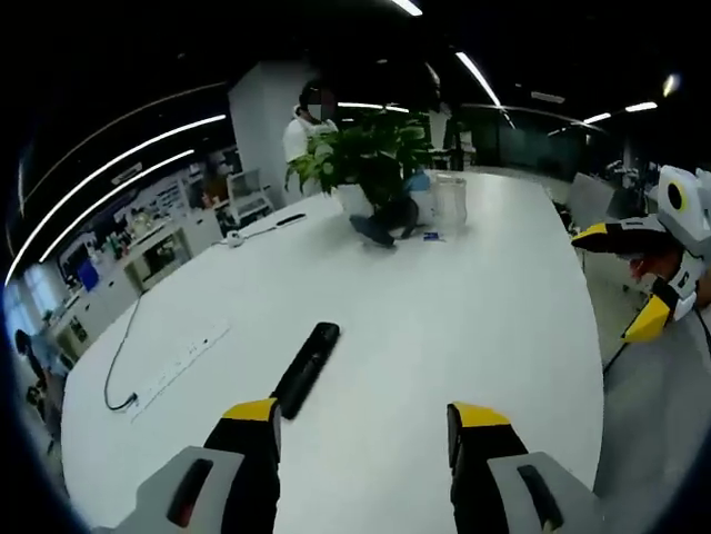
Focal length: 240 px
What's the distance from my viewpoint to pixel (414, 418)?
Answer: roughly 21.3 centimeters
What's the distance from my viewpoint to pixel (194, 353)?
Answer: roughly 32.6 centimeters
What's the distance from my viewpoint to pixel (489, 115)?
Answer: roughly 379.8 centimeters
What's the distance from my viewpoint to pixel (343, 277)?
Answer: roughly 45.0 centimeters
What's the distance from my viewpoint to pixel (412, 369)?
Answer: roughly 26.4 centimeters
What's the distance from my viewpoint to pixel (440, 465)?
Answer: roughly 16.5 centimeters
